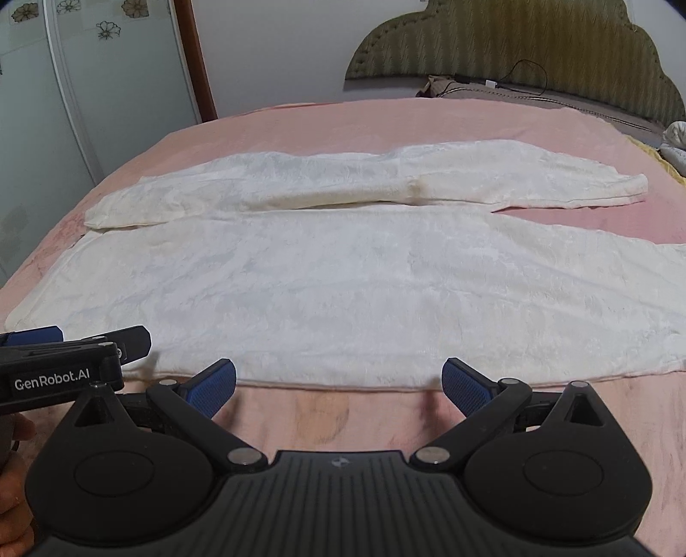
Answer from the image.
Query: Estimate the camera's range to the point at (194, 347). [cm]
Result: 17.8
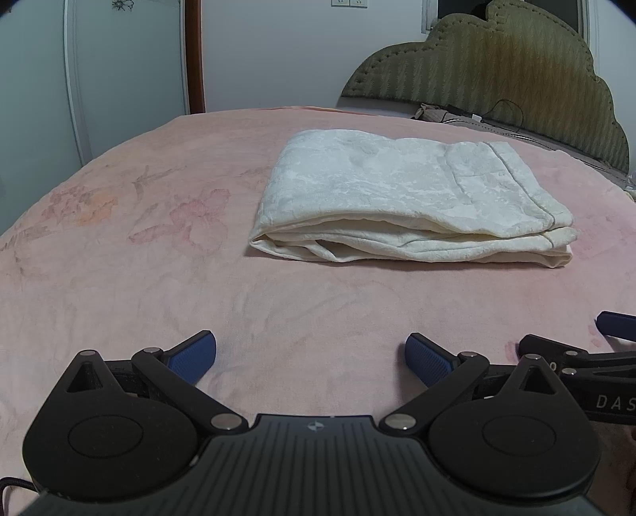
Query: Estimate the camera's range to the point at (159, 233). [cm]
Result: 22.8
